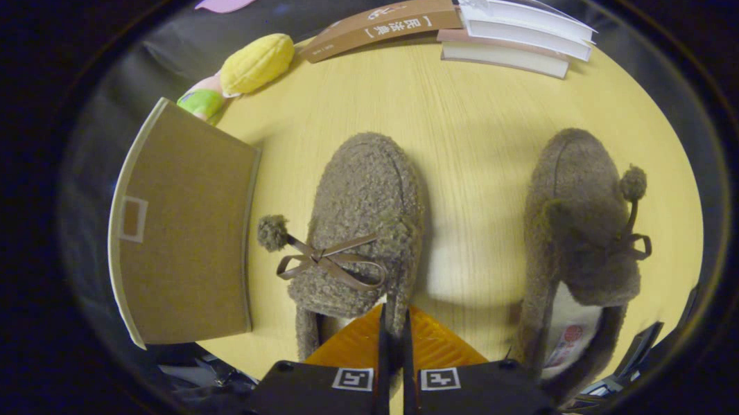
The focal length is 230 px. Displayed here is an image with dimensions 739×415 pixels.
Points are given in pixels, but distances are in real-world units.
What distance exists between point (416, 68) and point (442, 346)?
32.7 centimetres

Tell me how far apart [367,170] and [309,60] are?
0.35 metres

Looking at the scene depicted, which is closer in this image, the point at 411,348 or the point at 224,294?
the point at 411,348

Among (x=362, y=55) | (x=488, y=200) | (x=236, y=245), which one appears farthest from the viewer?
(x=362, y=55)

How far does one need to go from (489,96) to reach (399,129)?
0.11 m

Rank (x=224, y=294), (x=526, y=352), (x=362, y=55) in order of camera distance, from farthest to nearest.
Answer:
1. (x=362, y=55)
2. (x=224, y=294)
3. (x=526, y=352)

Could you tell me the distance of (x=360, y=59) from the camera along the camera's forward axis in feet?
0.95

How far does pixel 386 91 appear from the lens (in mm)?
243

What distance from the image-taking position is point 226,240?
0.23 m

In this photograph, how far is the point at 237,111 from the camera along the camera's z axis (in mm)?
373

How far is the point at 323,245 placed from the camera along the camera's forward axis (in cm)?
14.0

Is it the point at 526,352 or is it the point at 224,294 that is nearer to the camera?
the point at 526,352

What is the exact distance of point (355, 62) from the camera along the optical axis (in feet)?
0.95

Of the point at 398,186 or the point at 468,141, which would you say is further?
the point at 468,141

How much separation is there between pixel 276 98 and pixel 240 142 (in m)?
0.14

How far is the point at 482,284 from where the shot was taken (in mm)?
149

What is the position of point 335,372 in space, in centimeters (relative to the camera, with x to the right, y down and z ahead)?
(-1.5, 6.7, 6.0)

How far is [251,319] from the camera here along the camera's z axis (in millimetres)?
223

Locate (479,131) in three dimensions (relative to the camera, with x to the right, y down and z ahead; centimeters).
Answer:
(10.0, -8.4, 18.6)

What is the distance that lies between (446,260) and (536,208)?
0.08 m

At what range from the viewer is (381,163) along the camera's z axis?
0.15 meters

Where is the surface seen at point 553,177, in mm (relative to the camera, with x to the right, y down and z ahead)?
(107, -23, 101)

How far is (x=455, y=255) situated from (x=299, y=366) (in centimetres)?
14.1
